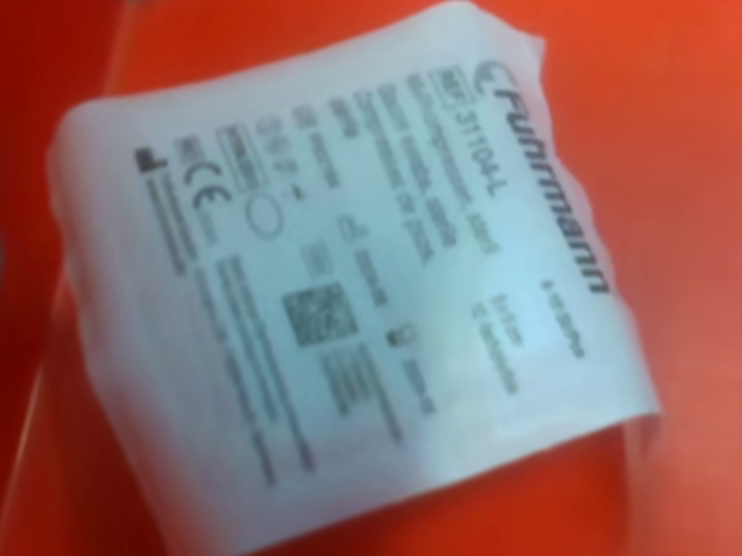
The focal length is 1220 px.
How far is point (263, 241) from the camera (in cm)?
16.3
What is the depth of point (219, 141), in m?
0.169
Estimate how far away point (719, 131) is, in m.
0.211
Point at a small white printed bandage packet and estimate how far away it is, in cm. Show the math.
Location: (341, 275)
Edges: (86, 361), (584, 199)
Size in the image = √((584 − 86)² + (361 − 199)²) = 524 px
Actual size ≈ 7.3 cm
Depth = focal length × actual size ÷ size in the image = 1220 × 7.3 ÷ 524 = 17.0 cm
